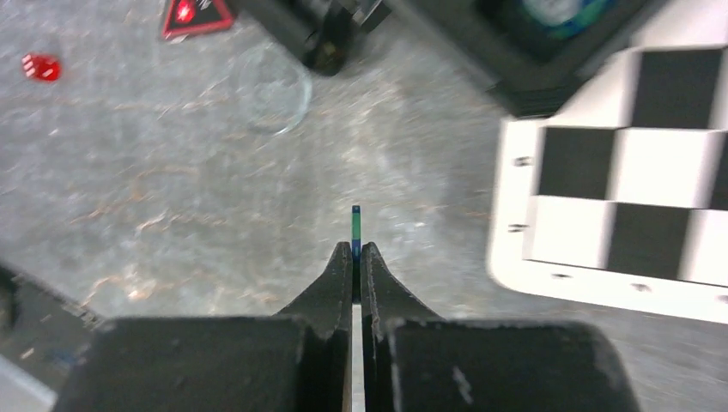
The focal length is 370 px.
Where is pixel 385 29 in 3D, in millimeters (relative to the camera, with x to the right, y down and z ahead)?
(13, -103, 215)

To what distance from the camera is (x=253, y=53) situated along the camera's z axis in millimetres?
244

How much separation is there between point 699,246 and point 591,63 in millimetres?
115

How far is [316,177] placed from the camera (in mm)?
247

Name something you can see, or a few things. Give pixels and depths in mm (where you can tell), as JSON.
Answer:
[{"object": "thin green-and-blue poker chip", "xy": [355, 221]}, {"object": "small red die", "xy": [41, 67], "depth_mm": 302}]

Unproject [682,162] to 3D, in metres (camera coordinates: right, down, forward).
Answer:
(0.154, -0.021, 0.177)

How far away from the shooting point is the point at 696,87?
170 millimetres

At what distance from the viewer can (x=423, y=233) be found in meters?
0.228

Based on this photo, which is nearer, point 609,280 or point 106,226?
point 609,280

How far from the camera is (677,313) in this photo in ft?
0.616

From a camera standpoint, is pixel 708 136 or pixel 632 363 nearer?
pixel 708 136

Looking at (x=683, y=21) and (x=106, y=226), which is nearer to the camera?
(x=683, y=21)

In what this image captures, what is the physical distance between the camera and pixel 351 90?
229 millimetres

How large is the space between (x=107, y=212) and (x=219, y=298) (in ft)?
0.432

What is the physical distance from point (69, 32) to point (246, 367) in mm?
389

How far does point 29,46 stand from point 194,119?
0.617 feet

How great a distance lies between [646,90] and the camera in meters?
0.177

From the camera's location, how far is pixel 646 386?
0.655 feet
